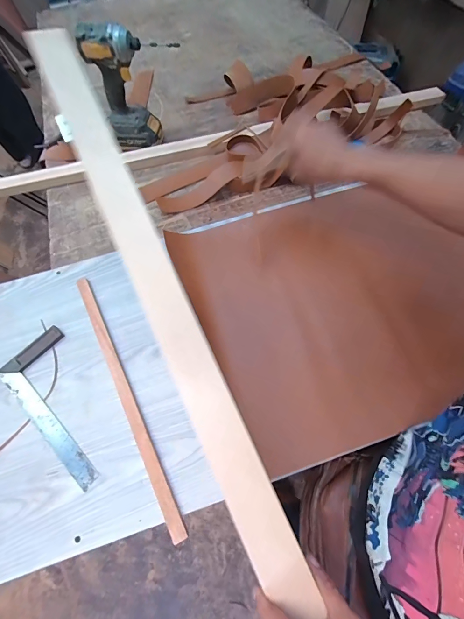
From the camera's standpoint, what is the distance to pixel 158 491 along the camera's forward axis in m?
0.40

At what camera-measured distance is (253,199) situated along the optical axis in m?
0.67

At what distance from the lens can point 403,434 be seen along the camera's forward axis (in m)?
0.41

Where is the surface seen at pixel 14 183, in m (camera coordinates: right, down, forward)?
(-0.524, -0.303, 0.715)

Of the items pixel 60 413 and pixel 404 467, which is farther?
pixel 60 413

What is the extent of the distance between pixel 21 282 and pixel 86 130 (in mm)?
362

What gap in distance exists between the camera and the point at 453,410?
1.092 feet

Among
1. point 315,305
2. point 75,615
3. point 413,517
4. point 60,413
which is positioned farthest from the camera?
point 75,615

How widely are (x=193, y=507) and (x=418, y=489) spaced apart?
0.28 m

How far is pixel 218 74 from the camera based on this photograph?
0.96m

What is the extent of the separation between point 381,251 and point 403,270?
5.0 cm

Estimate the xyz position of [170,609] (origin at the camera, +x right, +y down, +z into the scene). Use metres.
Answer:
(-0.211, 1.021, 1.013)

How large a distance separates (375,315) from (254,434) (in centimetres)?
29.4

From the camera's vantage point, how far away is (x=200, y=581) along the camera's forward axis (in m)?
1.04

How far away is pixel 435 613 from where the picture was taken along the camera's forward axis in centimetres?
25.8

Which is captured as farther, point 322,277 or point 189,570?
point 189,570

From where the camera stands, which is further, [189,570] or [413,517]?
[189,570]

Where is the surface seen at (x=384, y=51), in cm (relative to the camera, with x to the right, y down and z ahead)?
(100.0, -169.0, 194.5)

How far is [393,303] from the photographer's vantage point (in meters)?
0.52

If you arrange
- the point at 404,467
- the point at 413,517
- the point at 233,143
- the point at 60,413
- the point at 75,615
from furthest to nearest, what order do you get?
the point at 75,615 > the point at 233,143 > the point at 60,413 > the point at 404,467 > the point at 413,517

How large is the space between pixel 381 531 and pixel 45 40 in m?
0.75

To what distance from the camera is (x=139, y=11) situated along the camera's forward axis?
1.16m

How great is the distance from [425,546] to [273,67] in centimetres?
117.8
